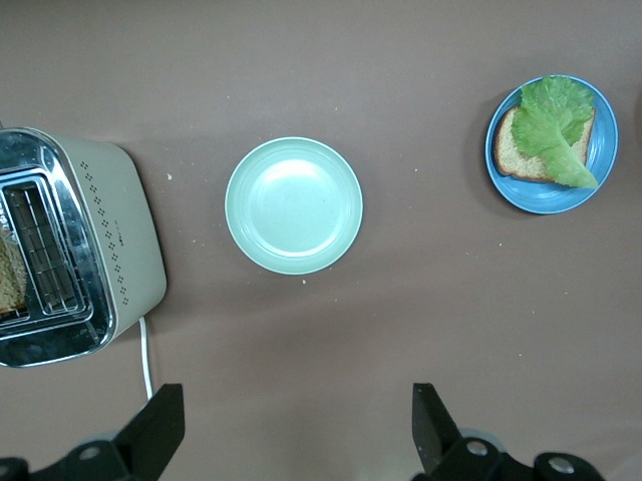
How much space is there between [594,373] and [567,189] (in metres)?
0.318

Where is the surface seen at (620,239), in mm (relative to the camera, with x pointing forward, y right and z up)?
(612, 470, 7)

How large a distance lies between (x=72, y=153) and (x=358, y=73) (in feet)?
1.248

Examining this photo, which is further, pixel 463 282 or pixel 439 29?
pixel 463 282

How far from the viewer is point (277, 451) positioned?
64.9 cm

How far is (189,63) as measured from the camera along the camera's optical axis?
546mm

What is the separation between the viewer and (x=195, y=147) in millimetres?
566

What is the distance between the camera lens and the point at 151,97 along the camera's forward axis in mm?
552

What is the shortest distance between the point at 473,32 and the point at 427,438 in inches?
23.41

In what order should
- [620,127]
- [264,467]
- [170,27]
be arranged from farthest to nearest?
[264,467] → [620,127] → [170,27]

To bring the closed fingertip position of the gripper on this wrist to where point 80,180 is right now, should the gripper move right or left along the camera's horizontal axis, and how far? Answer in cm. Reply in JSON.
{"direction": "left", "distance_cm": 24.7}

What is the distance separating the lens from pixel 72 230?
0.397 meters

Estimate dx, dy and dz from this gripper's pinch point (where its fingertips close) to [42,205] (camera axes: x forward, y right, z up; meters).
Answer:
(0.243, -0.288, 0.103)

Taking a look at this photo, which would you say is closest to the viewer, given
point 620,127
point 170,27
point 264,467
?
point 170,27

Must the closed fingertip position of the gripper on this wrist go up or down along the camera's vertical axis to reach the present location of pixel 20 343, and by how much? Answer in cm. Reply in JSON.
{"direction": "down", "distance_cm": 4.4}

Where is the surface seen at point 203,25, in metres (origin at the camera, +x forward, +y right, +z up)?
(0.539, -0.170, 0.307)

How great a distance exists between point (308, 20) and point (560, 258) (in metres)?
0.526

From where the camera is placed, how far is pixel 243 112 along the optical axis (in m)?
0.560

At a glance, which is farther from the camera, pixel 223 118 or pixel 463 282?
pixel 463 282

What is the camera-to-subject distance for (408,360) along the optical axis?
2.072ft

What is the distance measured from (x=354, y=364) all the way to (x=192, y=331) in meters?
0.264

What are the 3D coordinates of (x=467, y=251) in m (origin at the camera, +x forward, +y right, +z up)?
(0.606, 0.224, -0.010)

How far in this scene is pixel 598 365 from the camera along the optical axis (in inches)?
25.38

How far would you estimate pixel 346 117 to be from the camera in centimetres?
56.7

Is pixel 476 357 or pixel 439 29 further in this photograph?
pixel 476 357

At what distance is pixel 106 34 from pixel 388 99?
406 mm

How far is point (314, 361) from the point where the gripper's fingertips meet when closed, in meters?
0.478
